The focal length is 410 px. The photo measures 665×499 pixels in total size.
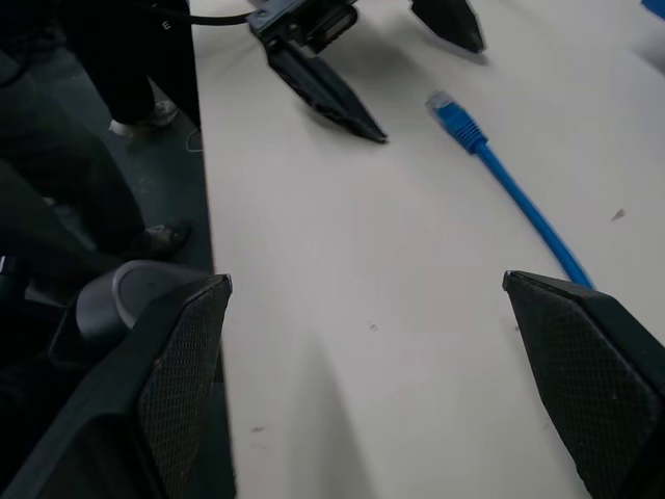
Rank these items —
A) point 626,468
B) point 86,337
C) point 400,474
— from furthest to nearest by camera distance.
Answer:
point 86,337
point 400,474
point 626,468

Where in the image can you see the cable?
[508, 187]

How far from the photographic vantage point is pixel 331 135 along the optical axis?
228 millimetres

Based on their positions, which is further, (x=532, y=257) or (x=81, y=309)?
(x=81, y=309)

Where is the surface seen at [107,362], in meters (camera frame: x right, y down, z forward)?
(-0.034, 0.018, 0.063)

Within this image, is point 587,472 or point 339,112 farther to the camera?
point 339,112

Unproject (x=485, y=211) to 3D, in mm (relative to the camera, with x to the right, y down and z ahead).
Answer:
(70, -17, 179)

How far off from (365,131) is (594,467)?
0.181 metres

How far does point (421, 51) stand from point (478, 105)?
0.207 feet

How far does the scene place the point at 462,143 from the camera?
203mm

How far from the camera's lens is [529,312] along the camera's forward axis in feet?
0.301

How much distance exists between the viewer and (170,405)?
0.213ft

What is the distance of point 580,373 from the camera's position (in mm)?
71

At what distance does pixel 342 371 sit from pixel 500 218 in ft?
0.307

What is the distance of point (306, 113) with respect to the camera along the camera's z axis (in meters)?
0.243

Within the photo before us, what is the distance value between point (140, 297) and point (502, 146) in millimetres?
307

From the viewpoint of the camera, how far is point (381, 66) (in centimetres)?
25.4

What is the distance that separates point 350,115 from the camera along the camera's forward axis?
0.700ft
